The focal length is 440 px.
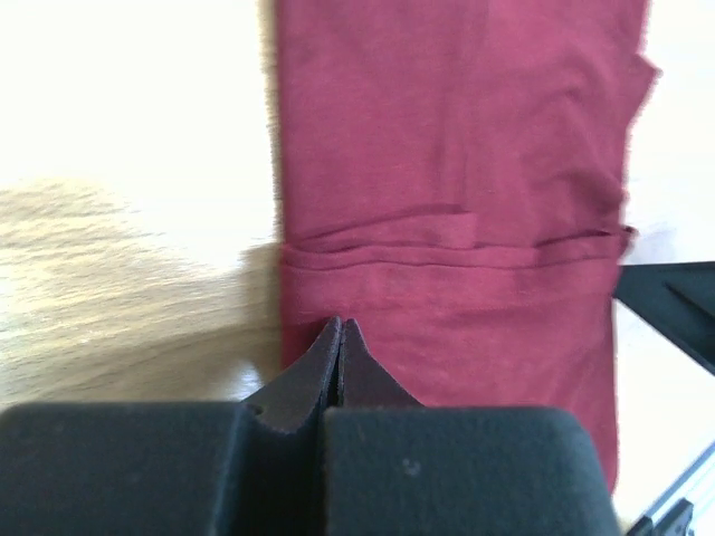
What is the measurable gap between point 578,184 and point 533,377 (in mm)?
108

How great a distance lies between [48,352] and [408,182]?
12.8 cm

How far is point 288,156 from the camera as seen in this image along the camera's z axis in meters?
0.147

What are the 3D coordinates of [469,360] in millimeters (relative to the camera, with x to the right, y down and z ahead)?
(50, 40, 199)

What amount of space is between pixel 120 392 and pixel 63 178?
6.3cm

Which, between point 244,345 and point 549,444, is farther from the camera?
point 244,345

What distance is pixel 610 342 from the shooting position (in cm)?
28.3

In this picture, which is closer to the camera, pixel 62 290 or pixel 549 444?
pixel 549 444

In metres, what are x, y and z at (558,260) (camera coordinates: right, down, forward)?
(0.104, -0.007, 0.228)

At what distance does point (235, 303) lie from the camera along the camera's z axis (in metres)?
0.147

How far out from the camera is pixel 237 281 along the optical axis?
146 mm

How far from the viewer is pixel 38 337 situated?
0.115 metres

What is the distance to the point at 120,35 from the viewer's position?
0.118 metres

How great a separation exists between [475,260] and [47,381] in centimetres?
16.1

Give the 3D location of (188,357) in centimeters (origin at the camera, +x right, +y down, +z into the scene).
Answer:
(-5.5, 2.7, 14.0)

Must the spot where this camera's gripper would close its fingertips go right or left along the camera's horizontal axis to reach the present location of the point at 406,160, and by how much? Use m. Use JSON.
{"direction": "right", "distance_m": 0.024}

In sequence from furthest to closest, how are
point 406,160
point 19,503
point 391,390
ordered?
1. point 406,160
2. point 391,390
3. point 19,503

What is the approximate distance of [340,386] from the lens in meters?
0.092

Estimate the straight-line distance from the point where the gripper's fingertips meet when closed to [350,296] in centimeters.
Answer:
1.4

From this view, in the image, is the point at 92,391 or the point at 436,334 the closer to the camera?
the point at 92,391

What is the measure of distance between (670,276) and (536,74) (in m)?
0.138

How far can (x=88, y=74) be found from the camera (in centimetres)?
11.5

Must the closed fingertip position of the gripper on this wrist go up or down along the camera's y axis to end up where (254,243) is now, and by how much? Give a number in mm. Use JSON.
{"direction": "up", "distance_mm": 29}

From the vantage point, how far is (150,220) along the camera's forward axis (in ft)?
0.420

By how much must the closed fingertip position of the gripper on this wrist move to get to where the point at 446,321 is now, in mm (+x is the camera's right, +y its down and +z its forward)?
(43, 2, 39)

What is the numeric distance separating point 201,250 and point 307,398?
0.076 meters

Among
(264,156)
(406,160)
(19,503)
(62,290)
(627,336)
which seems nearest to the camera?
(19,503)
